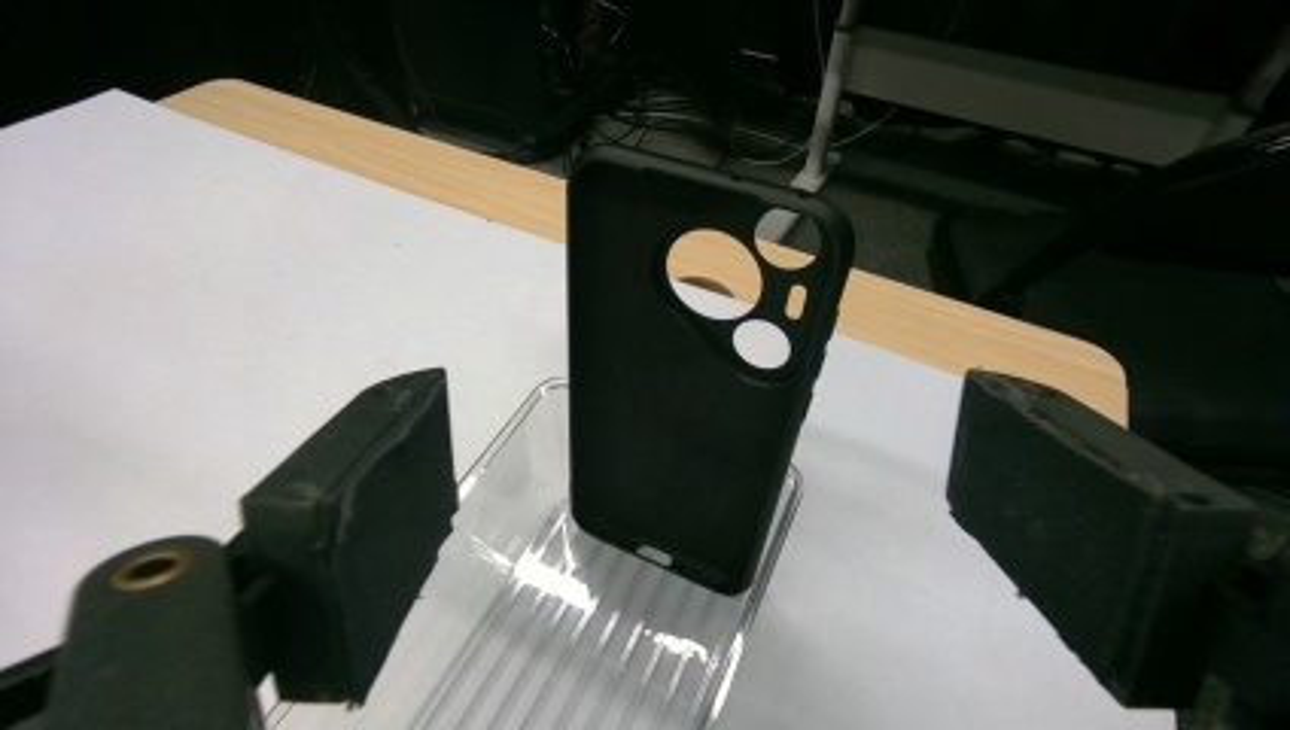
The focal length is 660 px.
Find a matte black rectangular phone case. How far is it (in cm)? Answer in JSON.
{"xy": [686, 415], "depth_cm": 21.5}
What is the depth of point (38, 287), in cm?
38.5
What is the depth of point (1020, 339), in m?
0.401
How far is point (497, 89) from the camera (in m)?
1.630
